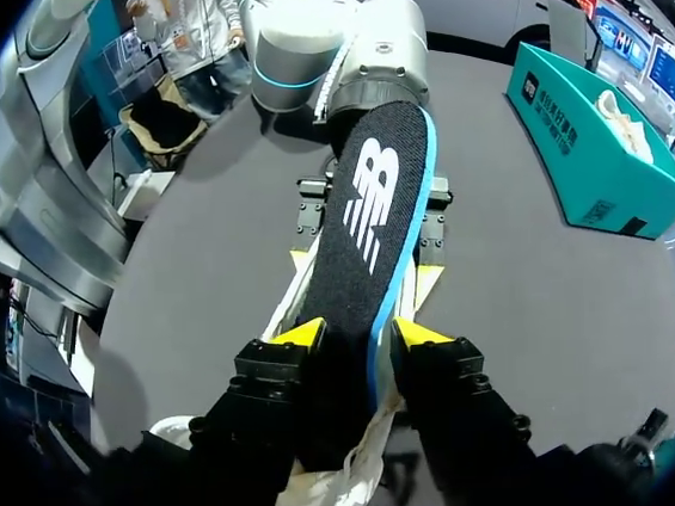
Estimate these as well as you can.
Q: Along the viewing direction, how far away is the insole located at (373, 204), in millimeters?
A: approx. 107 millimeters
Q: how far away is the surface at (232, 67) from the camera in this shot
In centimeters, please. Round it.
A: approx. 89 centimeters
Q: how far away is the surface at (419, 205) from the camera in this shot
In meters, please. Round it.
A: approx. 0.09 meters
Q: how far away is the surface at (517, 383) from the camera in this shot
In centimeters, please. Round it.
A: approx. 17 centimeters
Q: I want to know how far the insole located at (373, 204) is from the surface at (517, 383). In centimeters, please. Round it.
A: approx. 22 centimeters
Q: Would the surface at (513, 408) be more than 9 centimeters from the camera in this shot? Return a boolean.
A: true
